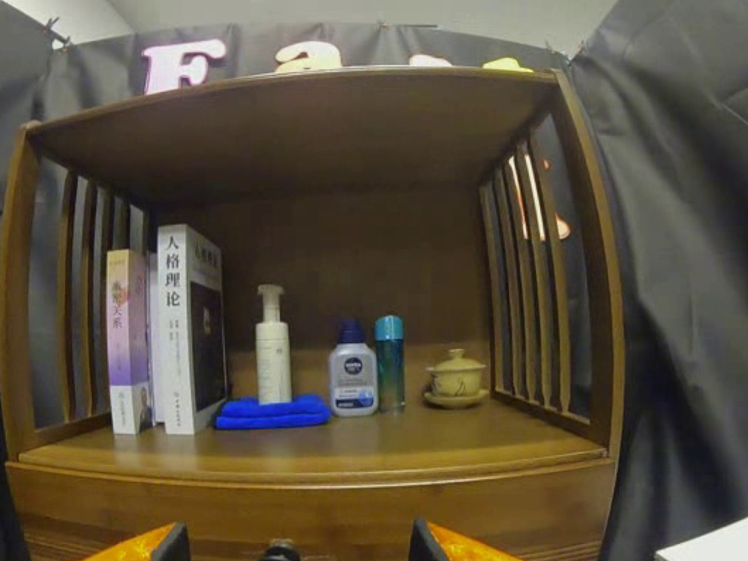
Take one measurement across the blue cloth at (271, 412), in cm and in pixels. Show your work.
True span ≈ 13.0 cm
Edges: (217, 415), (329, 409)
Apparent span = √((329 - 217)² + (415 - 409)²) = 112 px
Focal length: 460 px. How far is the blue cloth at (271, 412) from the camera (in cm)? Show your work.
Depth = focal length × true span / apparent span = 460 × 13.0 / 112 = 53.4 cm
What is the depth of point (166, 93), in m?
0.379
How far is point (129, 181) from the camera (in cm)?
57.3
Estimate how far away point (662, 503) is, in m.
0.794
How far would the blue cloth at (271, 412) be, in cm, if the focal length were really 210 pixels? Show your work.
Depth = focal length × true span / apparent span = 210 × 13.0 / 112 = 24.4 cm
